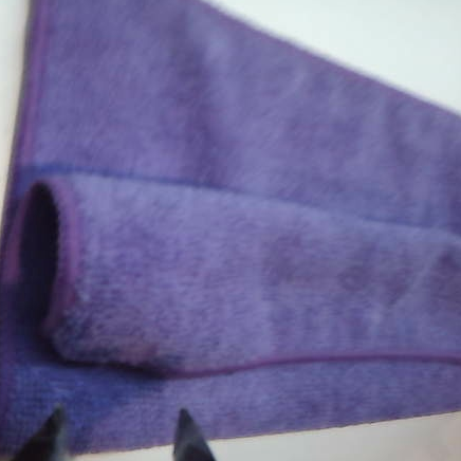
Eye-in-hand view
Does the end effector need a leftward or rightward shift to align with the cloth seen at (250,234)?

Right, judging by the image.

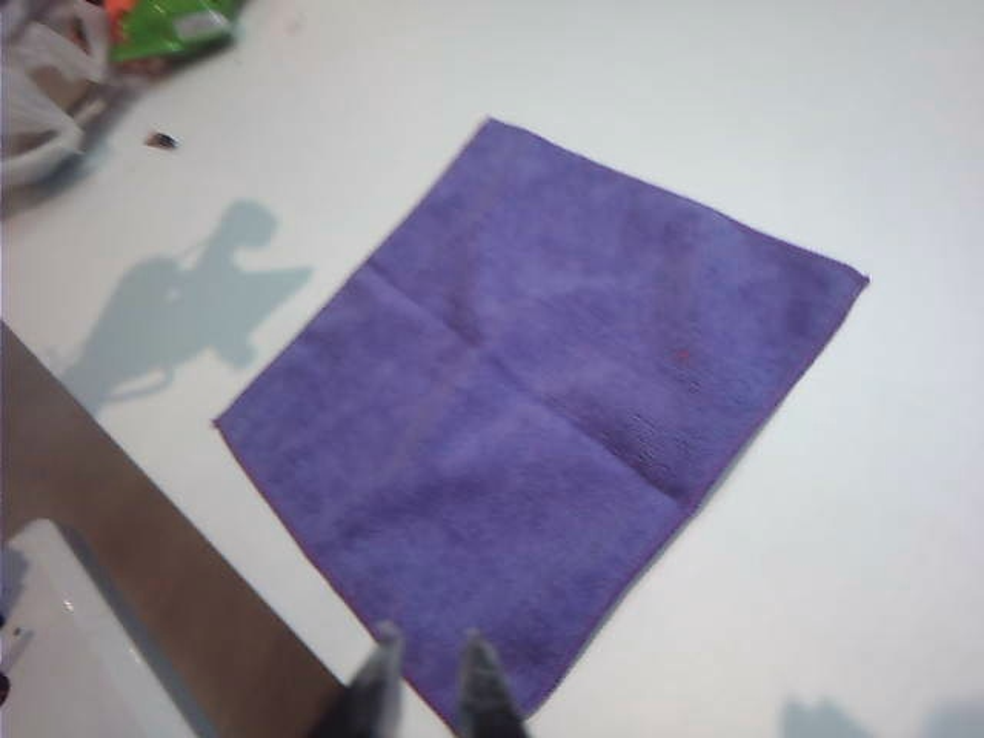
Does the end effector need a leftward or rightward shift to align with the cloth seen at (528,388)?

Right, judging by the image.

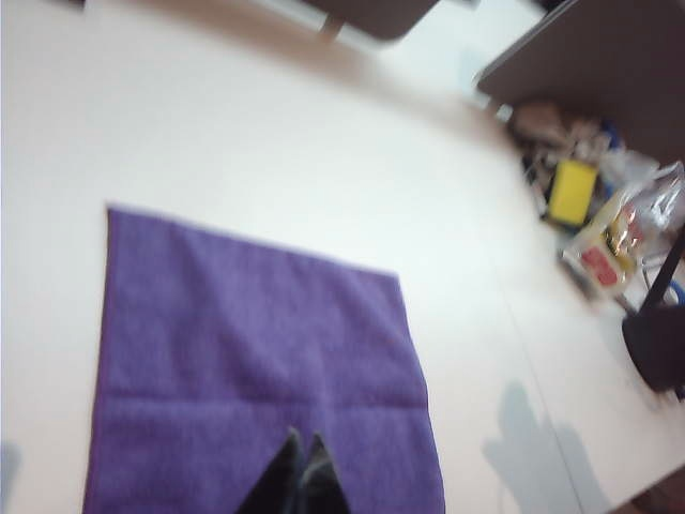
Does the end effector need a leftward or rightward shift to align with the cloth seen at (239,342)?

Left, judging by the image.

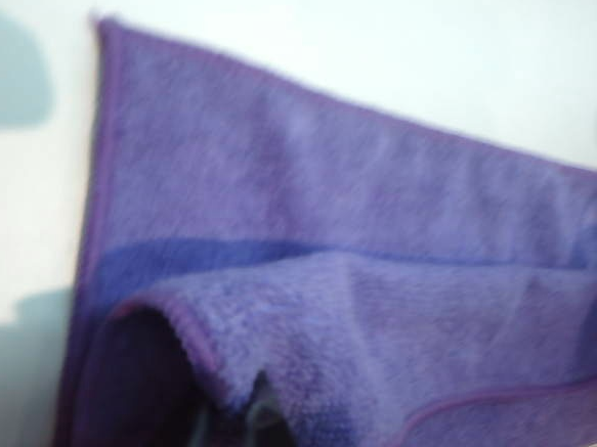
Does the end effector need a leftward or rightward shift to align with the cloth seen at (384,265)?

Right, judging by the image.

